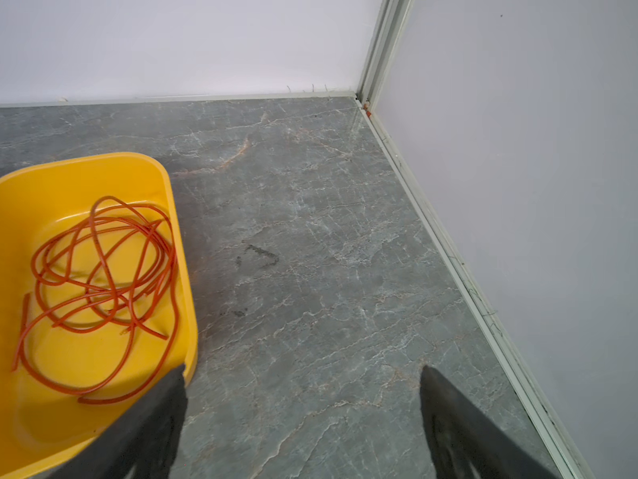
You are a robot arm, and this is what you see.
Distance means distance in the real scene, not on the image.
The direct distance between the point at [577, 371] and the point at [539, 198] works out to 17.0 centimeters.
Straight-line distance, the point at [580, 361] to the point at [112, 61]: 69.2 centimeters.
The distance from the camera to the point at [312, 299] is 29.9 centimeters.
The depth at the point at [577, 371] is 29.7 centimeters.
